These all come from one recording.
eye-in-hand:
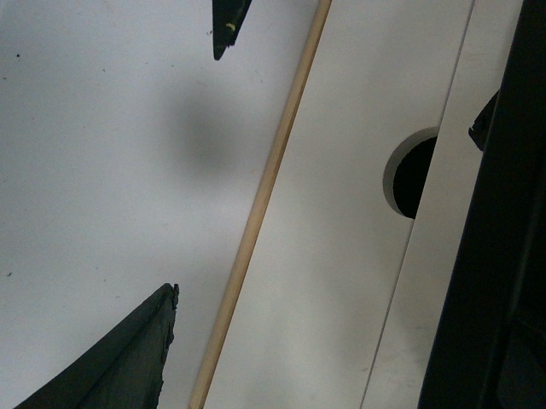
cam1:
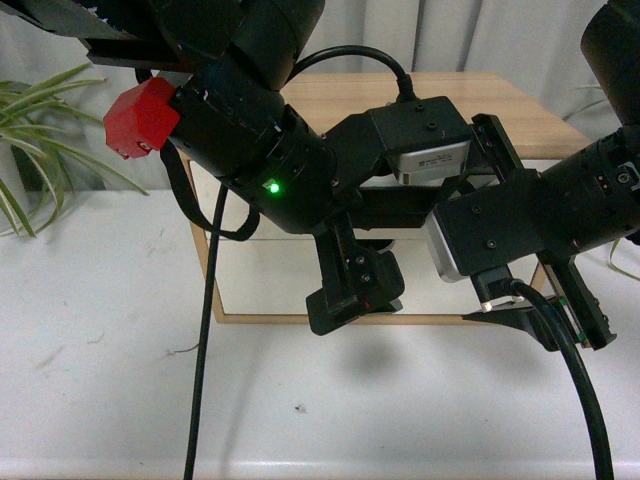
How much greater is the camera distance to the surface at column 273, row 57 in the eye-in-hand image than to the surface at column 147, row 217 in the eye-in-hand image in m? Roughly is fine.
0.04

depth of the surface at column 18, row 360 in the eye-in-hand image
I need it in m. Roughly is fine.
0.17

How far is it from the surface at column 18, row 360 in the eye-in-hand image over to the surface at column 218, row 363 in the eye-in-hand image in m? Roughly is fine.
0.11

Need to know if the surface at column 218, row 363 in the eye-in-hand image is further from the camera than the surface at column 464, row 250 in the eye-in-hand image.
yes

